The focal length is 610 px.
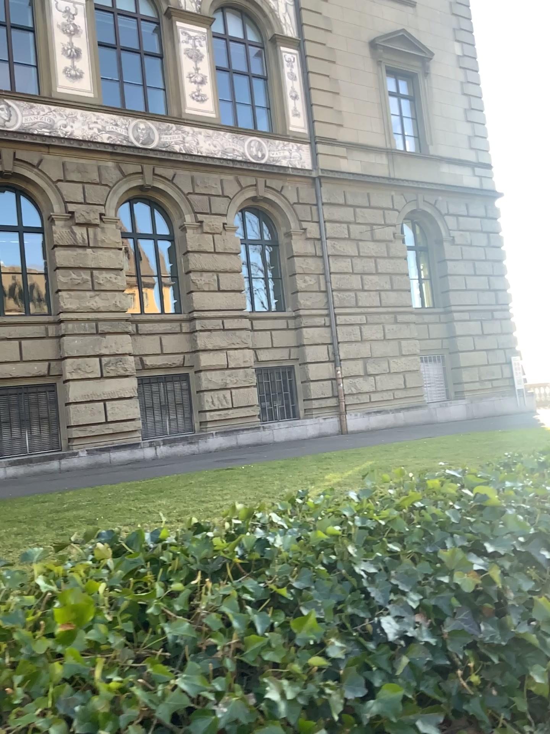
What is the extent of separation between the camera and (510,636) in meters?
1.21

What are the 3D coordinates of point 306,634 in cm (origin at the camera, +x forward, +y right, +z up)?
(110, 6, -50)

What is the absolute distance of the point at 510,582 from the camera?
132 cm

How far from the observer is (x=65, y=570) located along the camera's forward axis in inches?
49.7

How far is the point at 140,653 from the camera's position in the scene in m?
1.06

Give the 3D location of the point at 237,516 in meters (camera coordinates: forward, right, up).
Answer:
(1.56, -0.09, -0.40)

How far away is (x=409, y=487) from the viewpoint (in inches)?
70.5

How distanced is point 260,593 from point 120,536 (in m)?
0.45

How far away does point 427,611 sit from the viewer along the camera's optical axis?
1230 millimetres

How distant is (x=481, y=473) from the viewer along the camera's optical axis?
1.97 metres

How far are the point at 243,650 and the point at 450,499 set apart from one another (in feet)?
2.63

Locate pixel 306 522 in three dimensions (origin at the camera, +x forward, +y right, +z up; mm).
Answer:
(1551, 84, -416)

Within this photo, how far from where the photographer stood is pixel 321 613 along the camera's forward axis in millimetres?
1162

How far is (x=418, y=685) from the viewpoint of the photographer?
107 cm

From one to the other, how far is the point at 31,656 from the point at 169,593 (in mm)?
295
